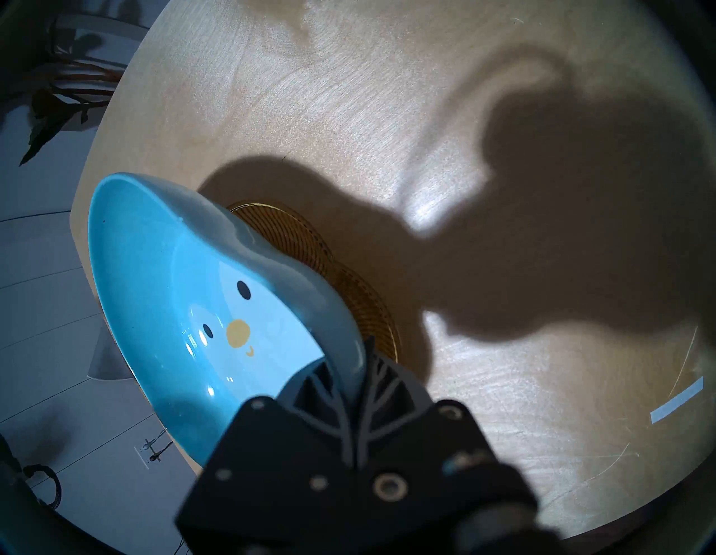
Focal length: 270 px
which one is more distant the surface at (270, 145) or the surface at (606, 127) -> The surface at (270, 145)
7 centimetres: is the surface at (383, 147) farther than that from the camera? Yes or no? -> Yes
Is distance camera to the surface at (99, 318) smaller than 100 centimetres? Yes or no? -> No
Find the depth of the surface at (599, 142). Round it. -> 11 centimetres
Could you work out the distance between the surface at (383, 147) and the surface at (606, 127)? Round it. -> 11 centimetres
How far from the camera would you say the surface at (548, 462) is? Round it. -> 15 centimetres
